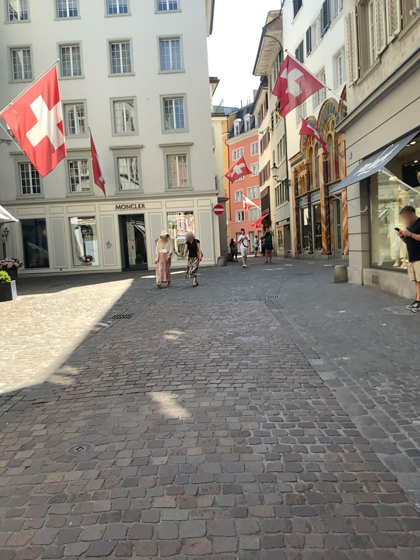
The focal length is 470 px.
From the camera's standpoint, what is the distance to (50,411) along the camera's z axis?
3.73 metres

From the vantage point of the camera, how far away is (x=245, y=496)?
2.34 metres

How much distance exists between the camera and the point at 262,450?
9.30ft

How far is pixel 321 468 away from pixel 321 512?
0.41 m

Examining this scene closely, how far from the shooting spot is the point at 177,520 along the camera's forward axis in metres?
2.16

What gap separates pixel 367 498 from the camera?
7.61 feet

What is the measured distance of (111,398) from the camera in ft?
12.9

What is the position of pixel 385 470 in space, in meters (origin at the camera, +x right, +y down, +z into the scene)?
(0.97, 1.07, 2.59)

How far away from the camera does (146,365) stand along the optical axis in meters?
4.86

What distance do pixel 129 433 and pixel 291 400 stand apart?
51.4 inches

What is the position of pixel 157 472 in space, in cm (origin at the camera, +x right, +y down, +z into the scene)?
(-30, 108, 261)

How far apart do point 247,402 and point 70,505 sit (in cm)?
166

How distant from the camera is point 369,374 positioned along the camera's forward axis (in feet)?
14.0

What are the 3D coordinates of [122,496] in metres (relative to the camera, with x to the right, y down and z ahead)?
(-0.45, 1.12, 2.39)

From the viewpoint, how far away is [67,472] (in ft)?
8.83
